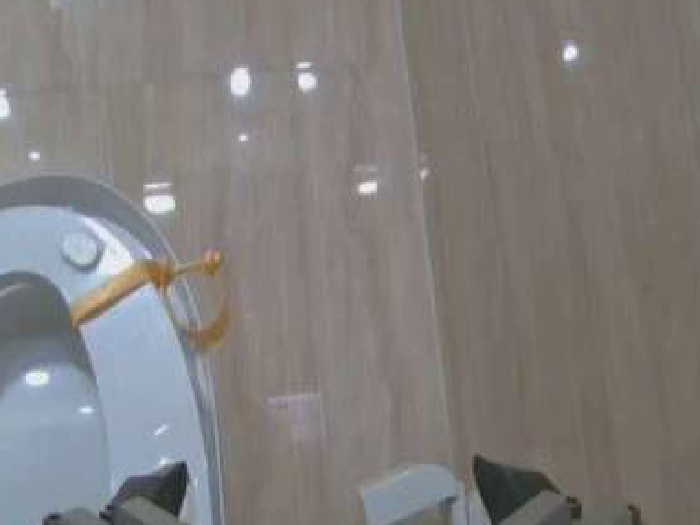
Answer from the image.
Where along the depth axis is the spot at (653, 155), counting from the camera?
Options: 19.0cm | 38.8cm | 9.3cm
38.8cm
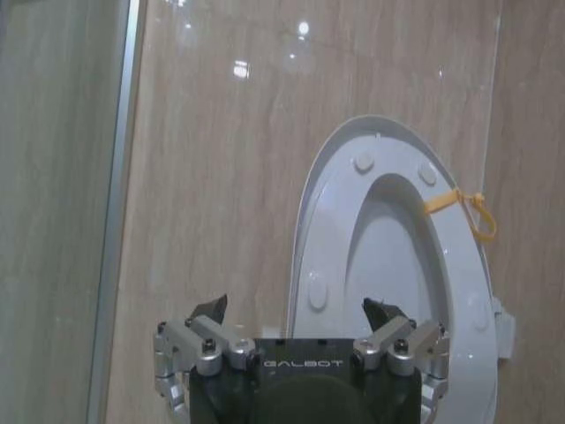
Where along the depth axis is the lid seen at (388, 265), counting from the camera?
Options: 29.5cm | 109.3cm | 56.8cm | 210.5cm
56.8cm
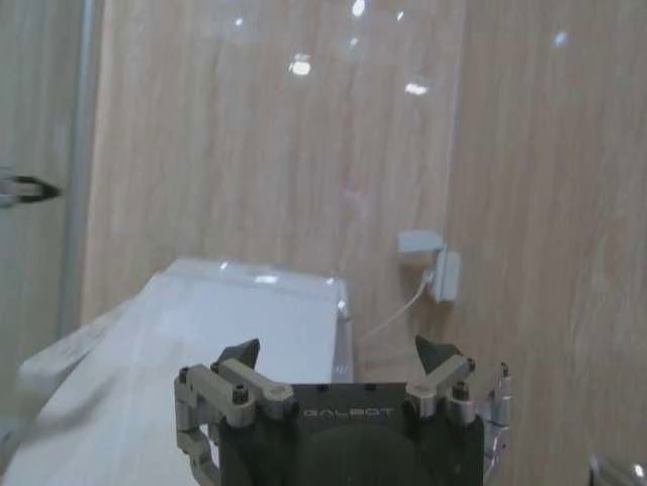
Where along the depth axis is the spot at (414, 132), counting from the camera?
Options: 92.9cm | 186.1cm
92.9cm
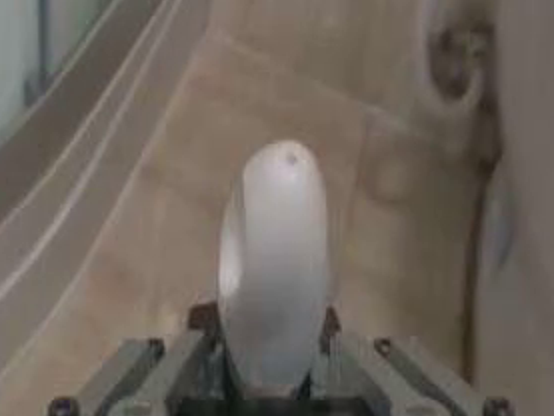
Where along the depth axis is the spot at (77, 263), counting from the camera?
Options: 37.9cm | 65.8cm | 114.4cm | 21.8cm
65.8cm
